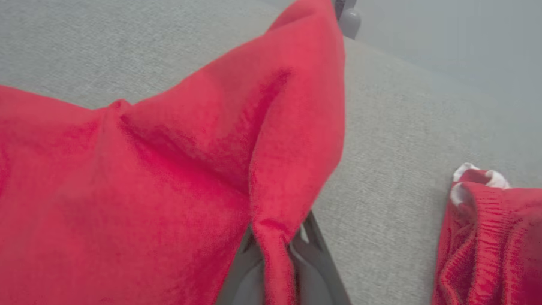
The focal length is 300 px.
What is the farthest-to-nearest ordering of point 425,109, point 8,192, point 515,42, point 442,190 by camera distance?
1. point 515,42
2. point 425,109
3. point 442,190
4. point 8,192

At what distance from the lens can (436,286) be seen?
15.4cm

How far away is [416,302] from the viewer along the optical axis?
5.94 inches

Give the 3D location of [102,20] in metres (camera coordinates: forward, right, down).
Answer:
(0.244, -0.133, -0.104)

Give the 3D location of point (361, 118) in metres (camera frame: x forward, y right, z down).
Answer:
(0.224, 0.068, -0.025)

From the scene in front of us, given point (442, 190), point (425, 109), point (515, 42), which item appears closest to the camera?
point (442, 190)

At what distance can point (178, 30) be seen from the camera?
25.0cm

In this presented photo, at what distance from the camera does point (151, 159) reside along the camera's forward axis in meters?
0.158

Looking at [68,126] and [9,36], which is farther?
[9,36]

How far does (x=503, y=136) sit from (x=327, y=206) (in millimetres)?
185

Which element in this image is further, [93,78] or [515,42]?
[515,42]

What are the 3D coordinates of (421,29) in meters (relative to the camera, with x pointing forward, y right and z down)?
(0.511, 0.256, -0.209)

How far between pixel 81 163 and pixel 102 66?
0.288 ft

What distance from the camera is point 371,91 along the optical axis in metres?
0.247

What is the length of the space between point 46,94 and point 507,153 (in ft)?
1.109

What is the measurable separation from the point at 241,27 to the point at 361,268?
221 mm

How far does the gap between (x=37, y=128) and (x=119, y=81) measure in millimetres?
61

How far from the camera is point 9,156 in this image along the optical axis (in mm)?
153

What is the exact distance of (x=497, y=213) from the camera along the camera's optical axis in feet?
0.482

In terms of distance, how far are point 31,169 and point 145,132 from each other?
0.061 metres

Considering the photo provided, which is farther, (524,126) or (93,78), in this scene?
(524,126)

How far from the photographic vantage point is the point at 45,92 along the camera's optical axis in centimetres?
19.3

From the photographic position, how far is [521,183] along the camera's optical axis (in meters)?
0.214
